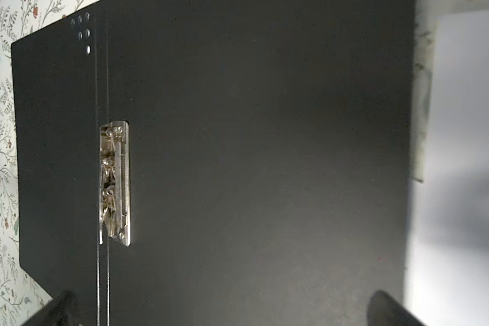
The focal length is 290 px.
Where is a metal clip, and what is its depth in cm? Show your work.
Position in the image: (114, 190)
Opposite edges: (113, 122), (115, 239)
Size in the image = √((115 − 113)² + (239 − 122)²) = 117 px
Actual size ≈ 9.9 cm
Depth = focal length × actual size / size in the image = 290 × 9.9 / 117 = 24.5 cm
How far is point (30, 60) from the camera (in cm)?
38.0
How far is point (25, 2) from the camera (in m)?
0.389
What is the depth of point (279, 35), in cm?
15.5
